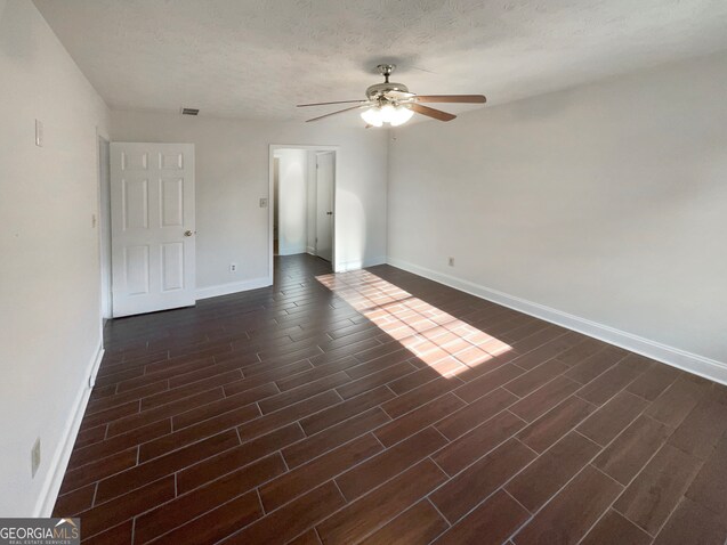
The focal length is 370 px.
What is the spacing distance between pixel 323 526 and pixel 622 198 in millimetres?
3503

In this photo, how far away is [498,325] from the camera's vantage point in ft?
13.0

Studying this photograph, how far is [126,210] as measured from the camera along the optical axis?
404cm

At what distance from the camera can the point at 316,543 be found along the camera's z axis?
156 centimetres

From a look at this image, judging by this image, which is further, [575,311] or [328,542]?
[575,311]

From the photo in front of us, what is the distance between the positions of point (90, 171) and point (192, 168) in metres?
1.40

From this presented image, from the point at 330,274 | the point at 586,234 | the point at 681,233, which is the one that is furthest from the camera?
the point at 330,274

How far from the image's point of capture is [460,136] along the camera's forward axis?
16.2 feet

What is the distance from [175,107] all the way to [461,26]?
329cm

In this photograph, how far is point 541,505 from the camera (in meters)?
1.76

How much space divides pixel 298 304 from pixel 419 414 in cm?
252

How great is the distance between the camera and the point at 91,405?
2.49 meters

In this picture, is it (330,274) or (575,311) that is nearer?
(575,311)

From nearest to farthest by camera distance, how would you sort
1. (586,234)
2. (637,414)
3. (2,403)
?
1. (2,403)
2. (637,414)
3. (586,234)

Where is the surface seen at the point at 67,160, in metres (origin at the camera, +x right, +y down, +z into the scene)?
(-1.83, -0.70, 2.29)

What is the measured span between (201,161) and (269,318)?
221cm

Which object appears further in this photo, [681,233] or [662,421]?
[681,233]

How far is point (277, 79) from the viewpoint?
3.16 metres

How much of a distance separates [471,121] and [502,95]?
3.00ft

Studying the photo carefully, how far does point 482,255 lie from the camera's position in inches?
192

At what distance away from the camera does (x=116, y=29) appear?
218 cm

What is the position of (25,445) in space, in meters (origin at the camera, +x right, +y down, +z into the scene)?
(-1.40, 0.72, 1.53)

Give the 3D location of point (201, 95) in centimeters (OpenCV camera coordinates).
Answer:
(-159, -174, 361)
